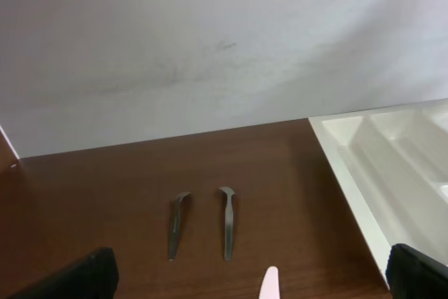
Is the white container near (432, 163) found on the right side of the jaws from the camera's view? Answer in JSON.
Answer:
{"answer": true}
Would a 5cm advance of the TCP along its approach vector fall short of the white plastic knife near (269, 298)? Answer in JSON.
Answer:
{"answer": true}
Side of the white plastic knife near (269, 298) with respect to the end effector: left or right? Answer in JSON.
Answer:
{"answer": "right"}
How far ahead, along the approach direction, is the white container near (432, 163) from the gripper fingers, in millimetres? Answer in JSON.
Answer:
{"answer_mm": 294}
